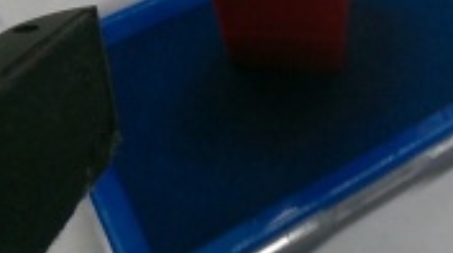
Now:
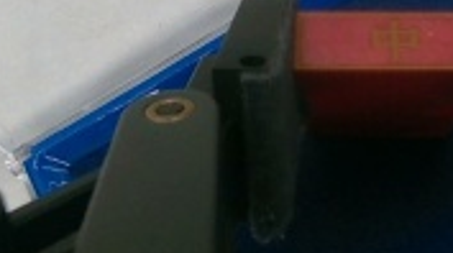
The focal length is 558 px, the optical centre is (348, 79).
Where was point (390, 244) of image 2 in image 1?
[325, 128]
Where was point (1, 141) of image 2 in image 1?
hidden
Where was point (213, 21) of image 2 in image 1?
out of view
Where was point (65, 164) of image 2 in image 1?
hidden
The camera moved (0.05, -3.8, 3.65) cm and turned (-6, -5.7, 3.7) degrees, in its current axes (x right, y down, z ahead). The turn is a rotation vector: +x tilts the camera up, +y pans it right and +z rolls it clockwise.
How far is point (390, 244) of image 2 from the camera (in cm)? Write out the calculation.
Match in image 1: (325, 128)
Lens distortion: small
Without the rotation = (325, 128) rotated by (6, 5.7, -3.7) degrees = (382, 69)
Shift in y = 69 − 244 = -175 px
Pixels from centre = 69 − 79 = -10 px
Depth = (focal length × move down − pixels from centre × move ahead) / shift = (558 × (-3.8) − (-10) × 3.65) / (-175) = (-2120.4 − (-36.5)) / (-175) = -2083.9 / (-175) = 11.9 cm
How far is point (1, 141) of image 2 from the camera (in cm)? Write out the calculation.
Match in image 1: hidden, so can't triangulate
Estimated depth ≈ 15.0 cm
